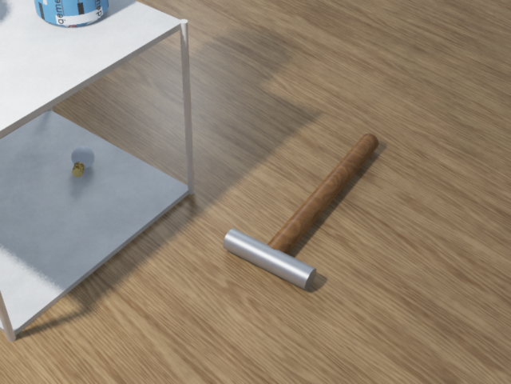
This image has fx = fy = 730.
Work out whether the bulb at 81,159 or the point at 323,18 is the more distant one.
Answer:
point at 323,18
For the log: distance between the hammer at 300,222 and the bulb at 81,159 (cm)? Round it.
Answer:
29
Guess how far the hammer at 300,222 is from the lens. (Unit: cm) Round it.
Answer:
86
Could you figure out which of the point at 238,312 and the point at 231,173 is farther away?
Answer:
point at 231,173
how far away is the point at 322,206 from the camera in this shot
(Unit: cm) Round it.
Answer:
89
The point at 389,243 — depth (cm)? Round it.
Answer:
88
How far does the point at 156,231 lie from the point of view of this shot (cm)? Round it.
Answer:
88
